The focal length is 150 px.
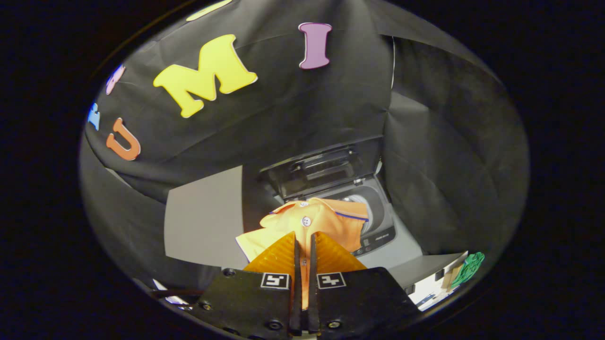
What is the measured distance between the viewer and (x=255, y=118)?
50.8 centimetres

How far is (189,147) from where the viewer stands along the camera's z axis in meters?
0.51

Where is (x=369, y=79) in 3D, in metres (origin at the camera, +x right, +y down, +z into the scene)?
(0.245, -0.422, 0.447)

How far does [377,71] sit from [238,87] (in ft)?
1.69

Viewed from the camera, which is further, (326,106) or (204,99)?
(326,106)

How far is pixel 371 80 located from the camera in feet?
1.49

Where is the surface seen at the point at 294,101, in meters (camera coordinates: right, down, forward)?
(-0.044, -0.292, 0.490)

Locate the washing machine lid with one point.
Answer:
[326,167]

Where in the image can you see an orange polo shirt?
[311,222]

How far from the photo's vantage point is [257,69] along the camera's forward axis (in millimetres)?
330

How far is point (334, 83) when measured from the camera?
453mm

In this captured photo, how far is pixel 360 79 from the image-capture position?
1.461 ft

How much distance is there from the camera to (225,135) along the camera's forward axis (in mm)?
530

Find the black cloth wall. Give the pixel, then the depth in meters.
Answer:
(331, 108), 0.556 meters

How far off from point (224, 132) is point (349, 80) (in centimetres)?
52.7

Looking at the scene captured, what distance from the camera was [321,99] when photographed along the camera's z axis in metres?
0.51

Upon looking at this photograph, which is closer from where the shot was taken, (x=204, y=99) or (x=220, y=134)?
(x=204, y=99)

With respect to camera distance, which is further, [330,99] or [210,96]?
[330,99]

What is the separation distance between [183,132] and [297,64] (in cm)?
50.7

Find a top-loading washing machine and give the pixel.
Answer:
(378,226)

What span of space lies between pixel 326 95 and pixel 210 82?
41.0 cm
